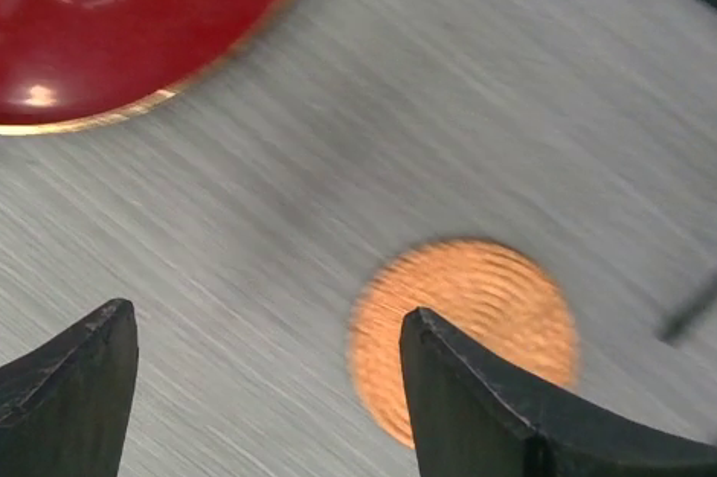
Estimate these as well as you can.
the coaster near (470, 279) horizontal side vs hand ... right
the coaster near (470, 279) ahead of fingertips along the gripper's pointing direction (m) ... 0.105
